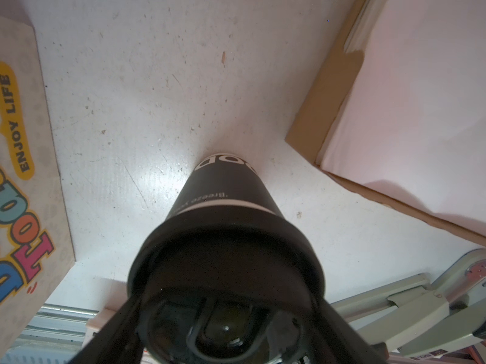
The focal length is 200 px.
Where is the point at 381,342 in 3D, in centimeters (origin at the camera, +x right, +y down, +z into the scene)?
(14.9, 16.2, 23.6)

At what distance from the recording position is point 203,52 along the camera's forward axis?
15.0 centimetres

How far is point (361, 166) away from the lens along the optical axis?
14.6 centimetres

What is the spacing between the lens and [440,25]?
0.13 metres

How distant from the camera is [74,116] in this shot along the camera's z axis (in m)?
0.15

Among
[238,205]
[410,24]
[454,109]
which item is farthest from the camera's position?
[454,109]

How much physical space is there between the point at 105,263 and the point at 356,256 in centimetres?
28.6

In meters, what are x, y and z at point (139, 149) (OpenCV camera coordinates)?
(-0.091, -0.027, 0.171)

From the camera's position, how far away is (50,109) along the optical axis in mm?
150

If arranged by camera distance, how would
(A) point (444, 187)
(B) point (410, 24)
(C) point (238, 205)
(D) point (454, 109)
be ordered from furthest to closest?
(A) point (444, 187) > (D) point (454, 109) > (B) point (410, 24) > (C) point (238, 205)

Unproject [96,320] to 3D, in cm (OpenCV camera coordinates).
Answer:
(-15.6, 13.8, 20.2)

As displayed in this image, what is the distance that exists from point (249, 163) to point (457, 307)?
0.982 ft

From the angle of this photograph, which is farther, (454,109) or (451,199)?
(451,199)

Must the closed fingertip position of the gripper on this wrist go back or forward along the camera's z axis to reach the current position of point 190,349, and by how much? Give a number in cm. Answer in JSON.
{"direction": "back", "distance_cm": 2.2}

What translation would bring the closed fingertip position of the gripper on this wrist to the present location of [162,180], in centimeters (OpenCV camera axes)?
(-6.7, -5.2, 9.0)

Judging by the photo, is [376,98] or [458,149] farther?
[458,149]

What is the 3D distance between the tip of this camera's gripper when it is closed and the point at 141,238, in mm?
151

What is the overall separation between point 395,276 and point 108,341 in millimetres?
313

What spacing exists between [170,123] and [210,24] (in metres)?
0.07

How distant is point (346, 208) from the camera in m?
0.22

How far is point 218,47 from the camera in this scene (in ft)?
0.49

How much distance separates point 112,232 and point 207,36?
192 mm

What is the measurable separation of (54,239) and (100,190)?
0.187ft

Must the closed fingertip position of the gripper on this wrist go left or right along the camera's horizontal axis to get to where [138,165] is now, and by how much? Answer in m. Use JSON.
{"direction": "left", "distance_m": 0.087}

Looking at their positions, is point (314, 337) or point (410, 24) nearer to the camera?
point (314, 337)

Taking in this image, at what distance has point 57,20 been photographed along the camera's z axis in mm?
131

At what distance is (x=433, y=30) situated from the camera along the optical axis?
13.2cm
